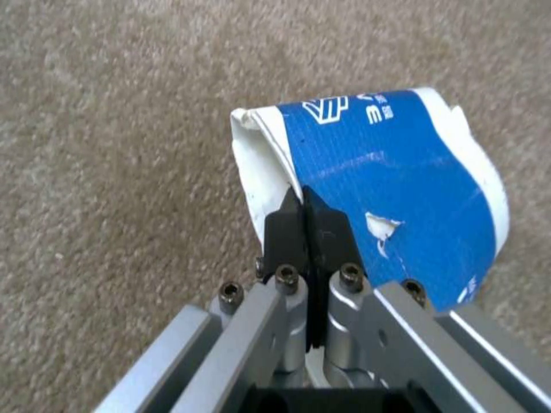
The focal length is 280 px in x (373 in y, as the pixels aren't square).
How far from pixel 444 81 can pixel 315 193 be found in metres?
0.131

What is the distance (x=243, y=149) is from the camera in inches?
5.83

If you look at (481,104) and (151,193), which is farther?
(481,104)

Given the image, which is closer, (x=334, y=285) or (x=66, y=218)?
(x=334, y=285)

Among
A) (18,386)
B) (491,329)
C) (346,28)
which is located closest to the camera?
(491,329)

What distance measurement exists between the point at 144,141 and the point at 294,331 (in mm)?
108

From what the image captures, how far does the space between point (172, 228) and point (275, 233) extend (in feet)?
0.182

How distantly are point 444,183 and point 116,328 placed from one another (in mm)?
168

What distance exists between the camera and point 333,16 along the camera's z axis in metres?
0.191

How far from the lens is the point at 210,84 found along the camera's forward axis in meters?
0.159

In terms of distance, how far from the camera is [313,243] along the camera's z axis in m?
0.109

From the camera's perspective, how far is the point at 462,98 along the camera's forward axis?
0.626ft

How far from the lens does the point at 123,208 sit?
0.133 meters

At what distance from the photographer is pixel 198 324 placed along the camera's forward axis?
0.072 meters

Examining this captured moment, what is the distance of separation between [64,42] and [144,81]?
0.047 meters

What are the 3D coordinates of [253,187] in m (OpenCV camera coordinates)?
(-0.012, -0.008, 0.146)

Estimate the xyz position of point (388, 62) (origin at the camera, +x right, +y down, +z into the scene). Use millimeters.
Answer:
(76, -75, 188)

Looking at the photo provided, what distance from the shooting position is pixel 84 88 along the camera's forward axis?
14.6cm

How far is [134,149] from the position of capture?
0.464ft

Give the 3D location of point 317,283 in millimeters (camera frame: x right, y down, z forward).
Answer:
(14, 20, 98)

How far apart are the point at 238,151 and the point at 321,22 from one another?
98mm

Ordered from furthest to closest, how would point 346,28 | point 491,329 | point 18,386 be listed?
1. point 346,28
2. point 18,386
3. point 491,329
